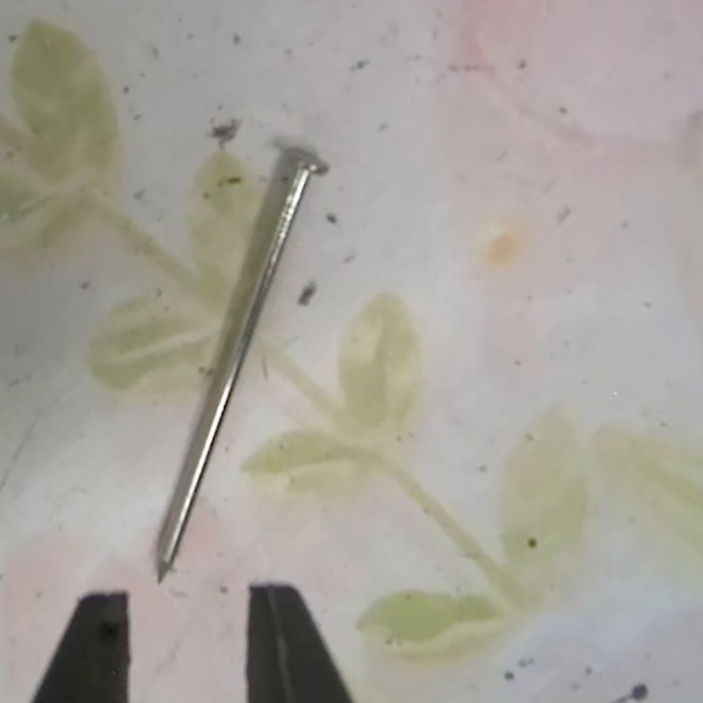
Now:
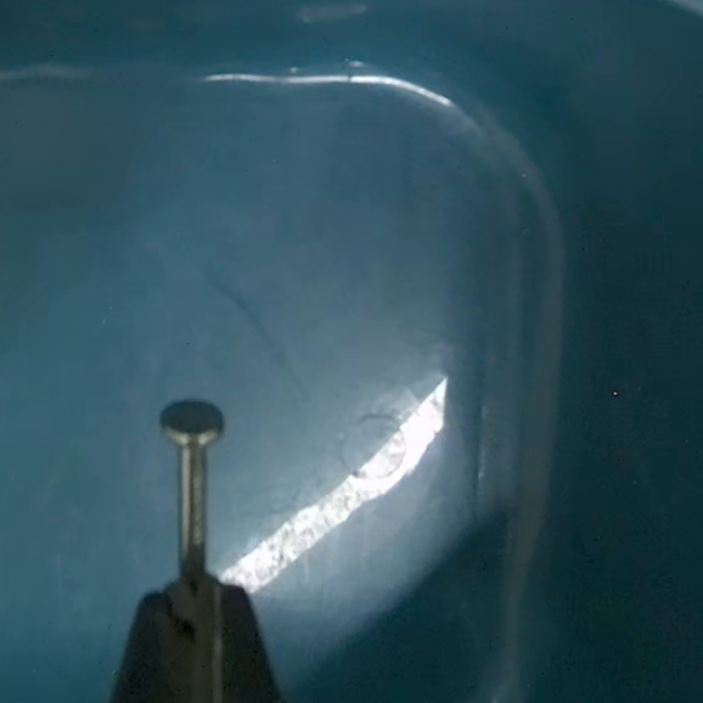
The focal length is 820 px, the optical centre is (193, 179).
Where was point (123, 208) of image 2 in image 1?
out of view
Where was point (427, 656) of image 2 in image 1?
out of view
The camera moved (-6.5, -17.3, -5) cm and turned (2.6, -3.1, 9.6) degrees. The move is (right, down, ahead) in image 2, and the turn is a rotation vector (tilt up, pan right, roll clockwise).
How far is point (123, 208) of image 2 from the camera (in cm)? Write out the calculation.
In image 1: out of view, so can't triangulate
Depth by eye: about 13.7 cm
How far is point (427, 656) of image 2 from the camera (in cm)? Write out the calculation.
In image 1: out of view, so can't triangulate
Depth by eye: about 15.6 cm
